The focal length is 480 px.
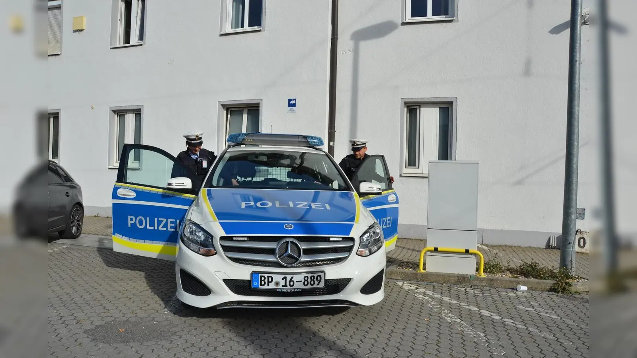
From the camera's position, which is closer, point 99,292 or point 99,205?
point 99,292

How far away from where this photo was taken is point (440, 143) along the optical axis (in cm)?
1021

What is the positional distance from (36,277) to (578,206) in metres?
8.69

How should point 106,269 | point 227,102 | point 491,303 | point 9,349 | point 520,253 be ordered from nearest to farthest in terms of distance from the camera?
1. point 9,349
2. point 491,303
3. point 106,269
4. point 520,253
5. point 227,102

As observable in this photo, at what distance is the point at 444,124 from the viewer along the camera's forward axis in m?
10.2

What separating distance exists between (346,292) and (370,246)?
48 centimetres

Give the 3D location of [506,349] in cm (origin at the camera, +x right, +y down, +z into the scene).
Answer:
(149, 136, 385)

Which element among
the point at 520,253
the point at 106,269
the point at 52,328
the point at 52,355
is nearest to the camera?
the point at 52,355

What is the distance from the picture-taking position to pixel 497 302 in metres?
5.37

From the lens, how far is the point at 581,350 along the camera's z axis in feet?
12.7

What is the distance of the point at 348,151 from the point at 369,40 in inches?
95.4

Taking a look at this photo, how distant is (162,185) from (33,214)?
509 centimetres

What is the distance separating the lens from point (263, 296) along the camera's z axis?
3947 mm

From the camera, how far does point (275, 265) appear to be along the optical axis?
13.0ft

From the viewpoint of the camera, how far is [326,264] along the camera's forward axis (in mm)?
4074

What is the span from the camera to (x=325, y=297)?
4.04 m

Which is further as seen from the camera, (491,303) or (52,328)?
(491,303)

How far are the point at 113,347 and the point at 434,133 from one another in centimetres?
803

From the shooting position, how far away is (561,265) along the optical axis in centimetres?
643

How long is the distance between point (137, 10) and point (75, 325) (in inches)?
428

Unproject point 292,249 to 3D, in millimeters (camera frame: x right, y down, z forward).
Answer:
(-219, 582, 4004)

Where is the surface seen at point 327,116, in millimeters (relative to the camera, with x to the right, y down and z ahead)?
(187, -1362, 10562)

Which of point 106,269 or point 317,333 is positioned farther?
point 106,269
